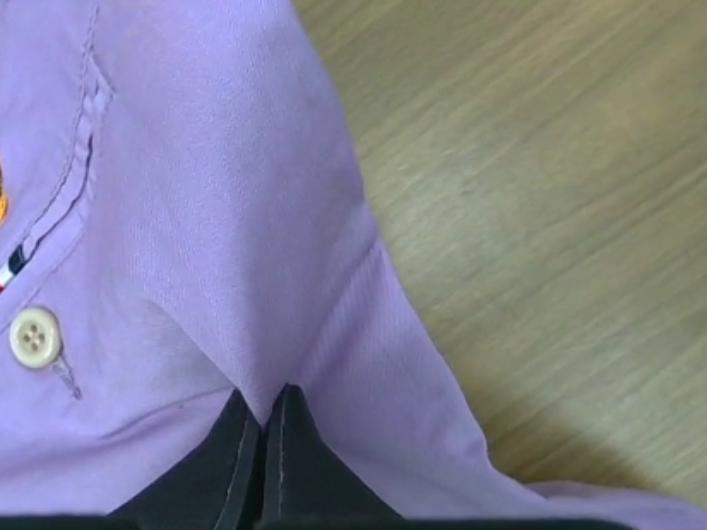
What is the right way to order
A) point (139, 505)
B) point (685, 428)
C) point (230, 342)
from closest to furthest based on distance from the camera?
1. point (139, 505)
2. point (230, 342)
3. point (685, 428)

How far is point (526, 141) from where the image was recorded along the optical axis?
0.809ft

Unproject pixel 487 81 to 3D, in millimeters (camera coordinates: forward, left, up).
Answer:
(249, -47, 65)

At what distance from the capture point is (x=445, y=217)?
24.7cm

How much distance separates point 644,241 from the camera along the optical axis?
0.792ft

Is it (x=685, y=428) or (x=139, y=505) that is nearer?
(x=139, y=505)

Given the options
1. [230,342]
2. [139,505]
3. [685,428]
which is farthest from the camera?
[685,428]

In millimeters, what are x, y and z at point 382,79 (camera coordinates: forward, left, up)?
(252, -10, 67)

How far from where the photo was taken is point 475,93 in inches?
9.80

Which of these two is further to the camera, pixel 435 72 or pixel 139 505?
pixel 435 72

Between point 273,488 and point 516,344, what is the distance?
6.65 inches

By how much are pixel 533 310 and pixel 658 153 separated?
0.069 metres

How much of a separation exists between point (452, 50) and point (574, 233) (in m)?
0.078

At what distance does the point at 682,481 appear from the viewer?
9.24 inches

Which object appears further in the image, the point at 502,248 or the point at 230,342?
the point at 502,248

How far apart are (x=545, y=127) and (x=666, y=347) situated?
0.087 metres

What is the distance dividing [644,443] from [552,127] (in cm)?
11.5

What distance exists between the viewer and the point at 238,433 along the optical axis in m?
0.110

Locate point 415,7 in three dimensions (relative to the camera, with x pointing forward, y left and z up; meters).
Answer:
(0.252, -0.022, 0.093)

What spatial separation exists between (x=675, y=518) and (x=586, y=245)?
0.097 meters

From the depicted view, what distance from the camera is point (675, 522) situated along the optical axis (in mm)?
228

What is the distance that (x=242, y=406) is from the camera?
12.6 centimetres

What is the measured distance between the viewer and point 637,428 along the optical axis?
9.33 inches
